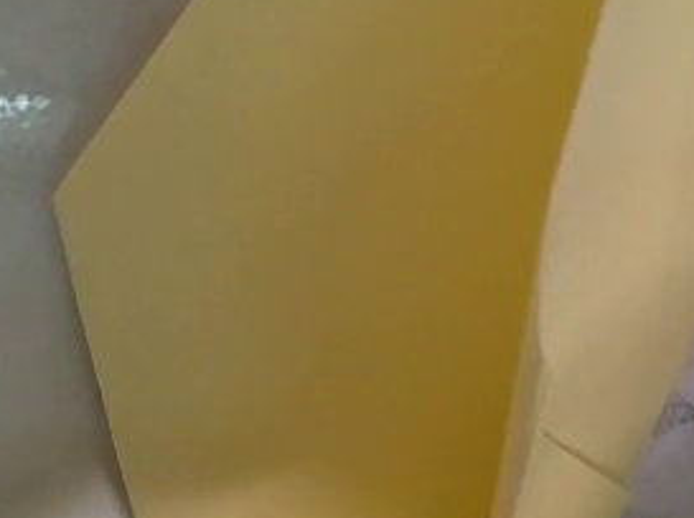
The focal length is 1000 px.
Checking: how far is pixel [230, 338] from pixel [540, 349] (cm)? 3.6 cm
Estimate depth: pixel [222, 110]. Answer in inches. 4.3 in
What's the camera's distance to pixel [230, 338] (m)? 0.113 m
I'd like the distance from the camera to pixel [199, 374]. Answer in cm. 11.2 cm
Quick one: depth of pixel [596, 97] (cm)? 12.0 cm
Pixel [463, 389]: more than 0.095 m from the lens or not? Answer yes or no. yes
